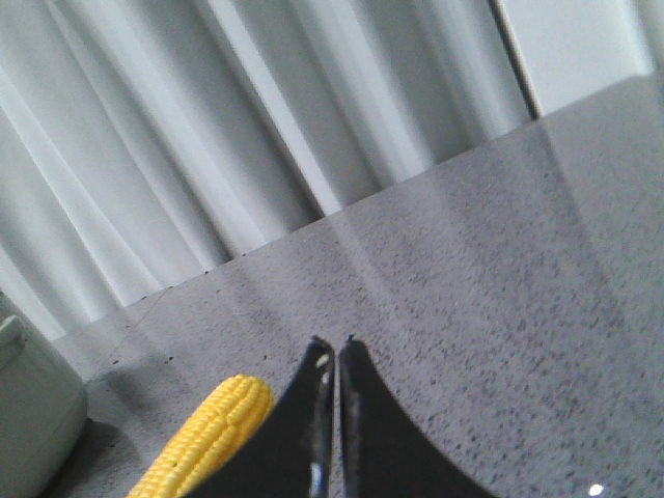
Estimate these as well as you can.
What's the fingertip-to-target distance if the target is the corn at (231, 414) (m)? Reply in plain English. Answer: The corn at (231, 414) is located 0.171 metres from the end effector's fingertips.
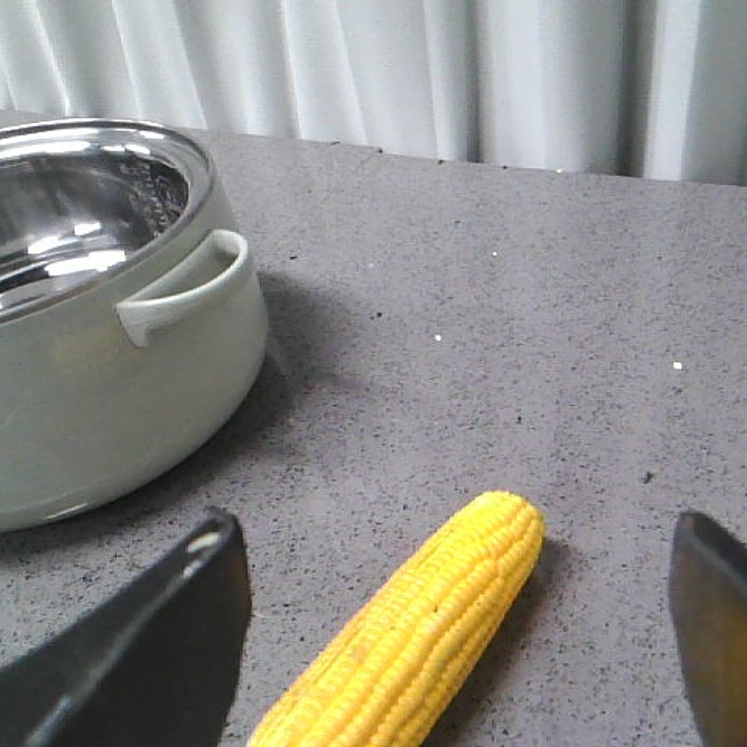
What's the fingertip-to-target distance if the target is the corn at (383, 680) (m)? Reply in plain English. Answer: The corn at (383, 680) is located 0.176 metres from the end effector's fingertips.
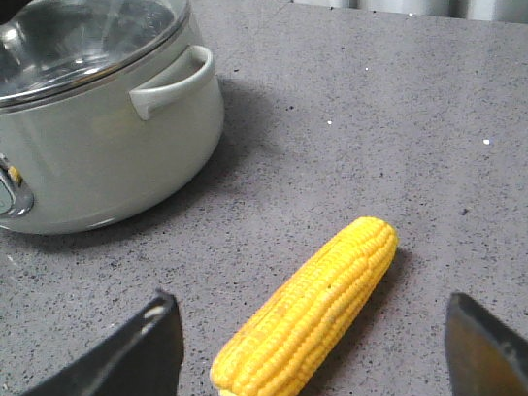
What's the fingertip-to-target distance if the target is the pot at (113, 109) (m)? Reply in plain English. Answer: The pot at (113, 109) is located 0.274 metres from the end effector's fingertips.
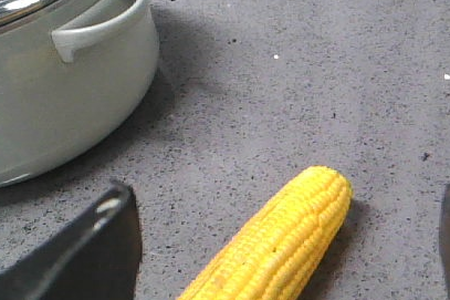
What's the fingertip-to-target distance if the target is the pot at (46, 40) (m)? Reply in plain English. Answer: The pot at (46, 40) is located 0.280 metres from the end effector's fingertips.
